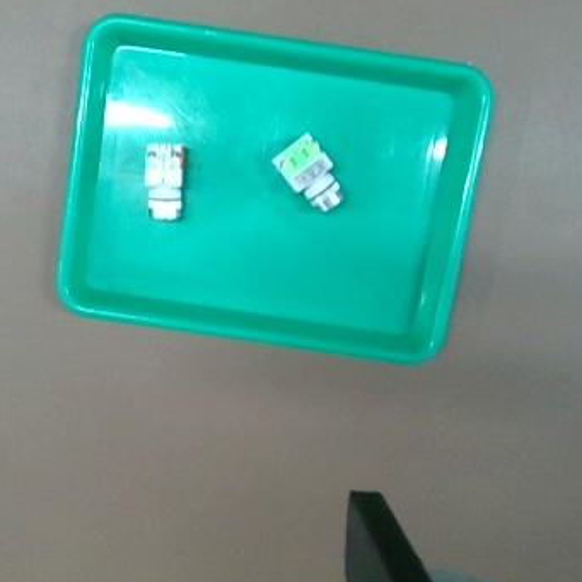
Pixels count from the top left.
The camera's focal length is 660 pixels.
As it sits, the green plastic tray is 0.023 m tall.
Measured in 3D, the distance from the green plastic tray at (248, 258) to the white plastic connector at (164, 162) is 0.115 m.
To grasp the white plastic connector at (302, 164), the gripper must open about 0.037 m.
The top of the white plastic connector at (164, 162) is 0.038 m above the tabletop.
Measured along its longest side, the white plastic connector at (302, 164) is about 0.063 m.
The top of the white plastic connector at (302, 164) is 0.031 m above the tabletop.
